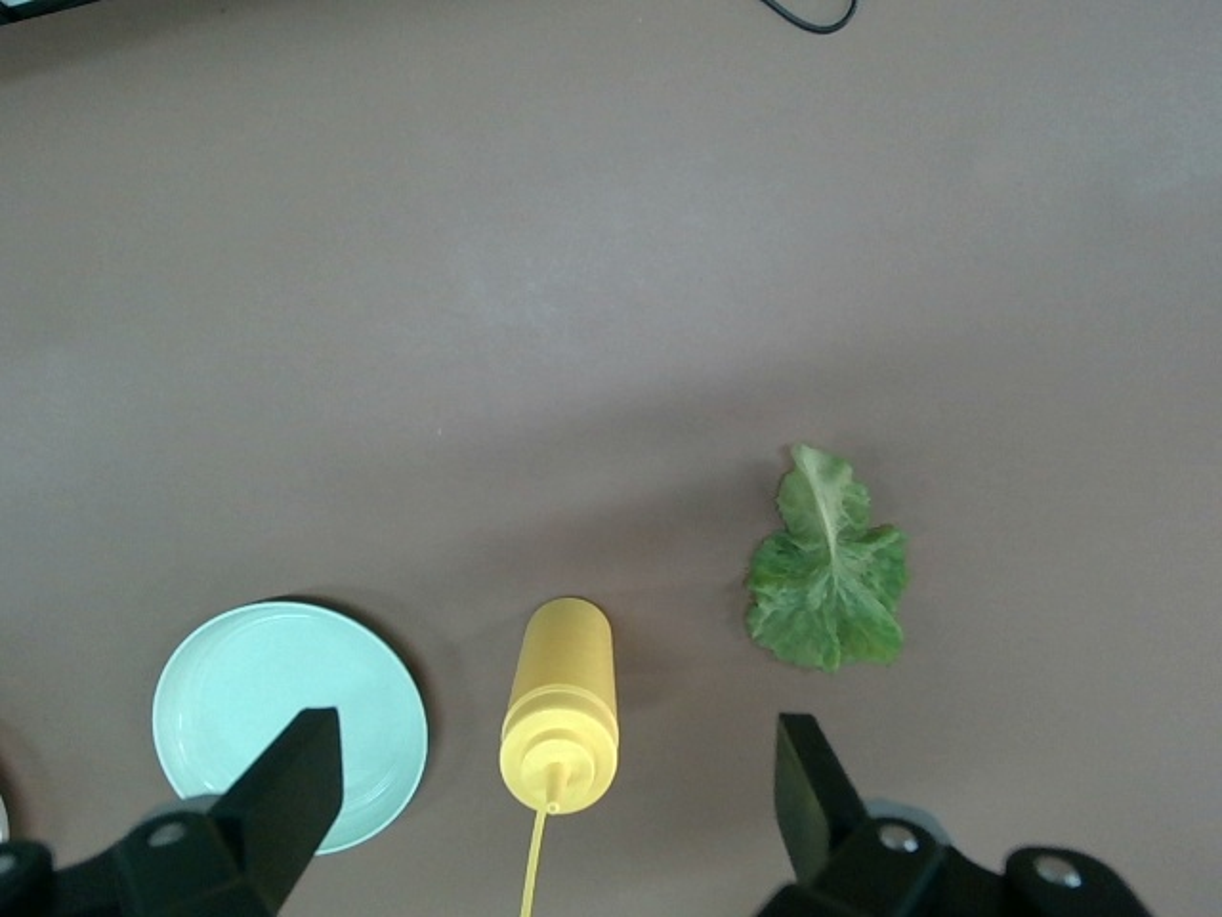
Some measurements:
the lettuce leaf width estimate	10.7 centimetres.
